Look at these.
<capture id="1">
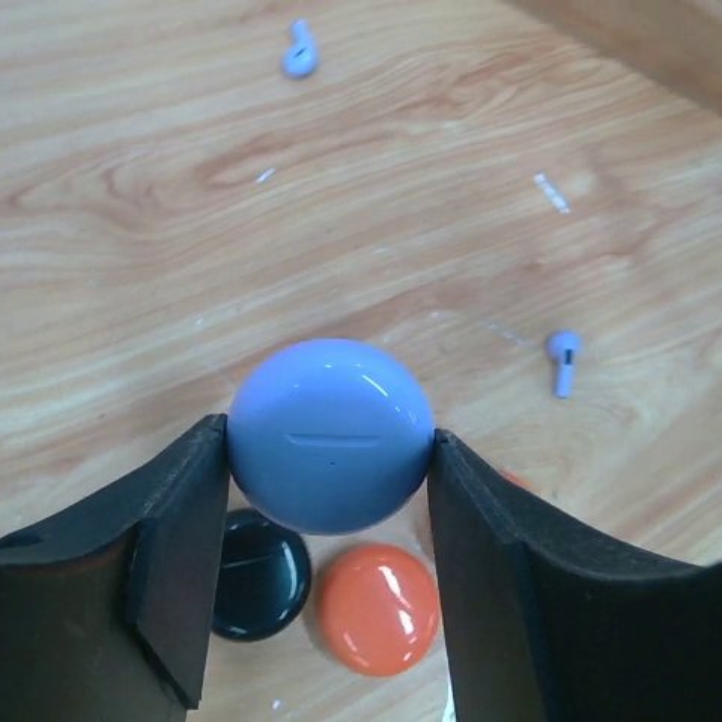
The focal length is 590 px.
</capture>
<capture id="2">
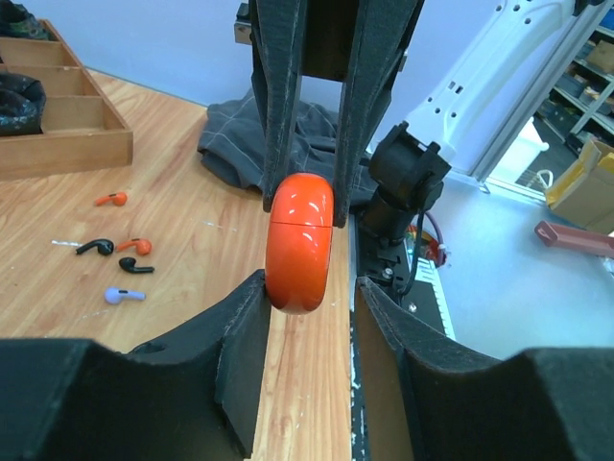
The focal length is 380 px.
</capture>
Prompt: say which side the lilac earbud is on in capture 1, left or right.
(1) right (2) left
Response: 1

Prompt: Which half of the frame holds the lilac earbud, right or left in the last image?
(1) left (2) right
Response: 1

